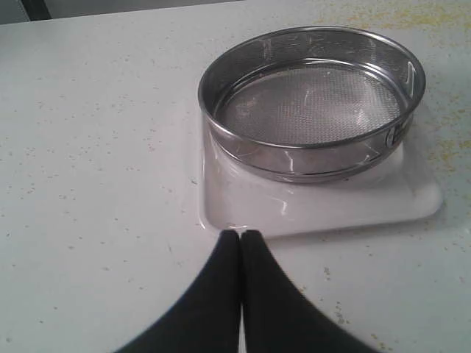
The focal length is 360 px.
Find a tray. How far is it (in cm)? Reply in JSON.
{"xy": [316, 209], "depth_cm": 29.7}
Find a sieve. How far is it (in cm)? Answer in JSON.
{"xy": [312, 102], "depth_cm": 39.7}
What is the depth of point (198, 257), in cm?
27.3
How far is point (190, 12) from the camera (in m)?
0.637
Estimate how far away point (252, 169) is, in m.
0.322
